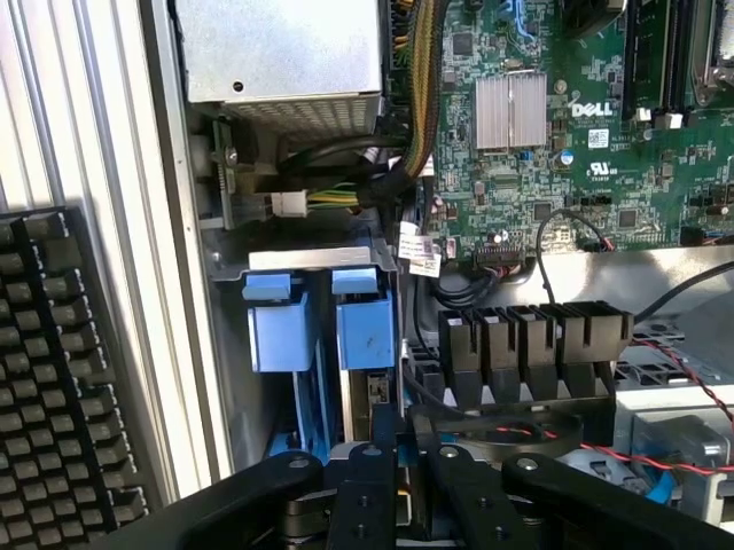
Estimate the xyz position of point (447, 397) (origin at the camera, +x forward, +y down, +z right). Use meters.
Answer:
(0.243, 0.063, 0.044)

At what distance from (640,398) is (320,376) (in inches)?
6.93

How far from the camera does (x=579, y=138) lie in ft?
0.96

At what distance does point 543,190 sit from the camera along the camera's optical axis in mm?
299

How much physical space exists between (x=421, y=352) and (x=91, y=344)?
229mm

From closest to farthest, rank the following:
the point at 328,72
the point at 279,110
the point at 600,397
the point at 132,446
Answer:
the point at 328,72 < the point at 279,110 < the point at 600,397 < the point at 132,446

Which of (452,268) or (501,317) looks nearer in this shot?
(501,317)

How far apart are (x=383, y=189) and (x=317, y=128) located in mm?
44

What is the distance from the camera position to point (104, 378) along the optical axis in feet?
1.06

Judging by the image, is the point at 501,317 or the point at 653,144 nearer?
the point at 501,317

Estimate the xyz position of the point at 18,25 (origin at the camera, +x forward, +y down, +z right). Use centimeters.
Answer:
(29.4, -16.7, -22.8)

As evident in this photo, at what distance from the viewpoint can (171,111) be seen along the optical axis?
14.2 centimetres

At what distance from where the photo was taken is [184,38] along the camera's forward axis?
0.14 metres

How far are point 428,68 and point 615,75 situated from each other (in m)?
0.16

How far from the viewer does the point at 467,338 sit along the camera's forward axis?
0.24 meters

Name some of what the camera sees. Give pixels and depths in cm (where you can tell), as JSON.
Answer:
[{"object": "power supply", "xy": [281, 52], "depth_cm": 14.3}, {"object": "disk", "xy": [369, 397]}, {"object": "green motherboard", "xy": [574, 127], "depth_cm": 29.1}]

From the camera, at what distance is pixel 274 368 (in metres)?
0.17

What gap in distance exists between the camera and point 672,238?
12.12 inches
